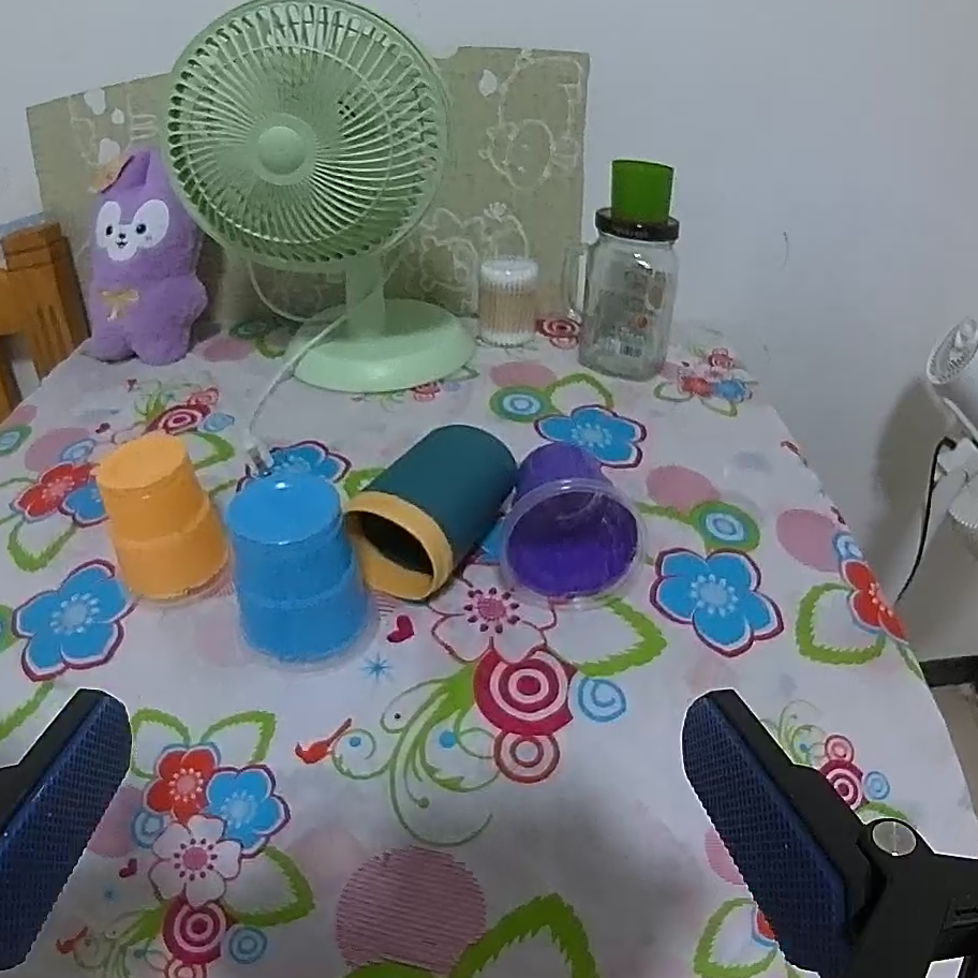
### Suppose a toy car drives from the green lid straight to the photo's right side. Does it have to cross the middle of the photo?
no

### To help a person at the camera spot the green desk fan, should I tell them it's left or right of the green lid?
left

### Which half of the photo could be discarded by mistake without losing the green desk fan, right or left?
right

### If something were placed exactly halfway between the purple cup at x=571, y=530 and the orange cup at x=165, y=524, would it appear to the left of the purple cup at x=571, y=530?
yes

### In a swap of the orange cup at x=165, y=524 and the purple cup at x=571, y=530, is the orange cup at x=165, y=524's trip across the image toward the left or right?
right

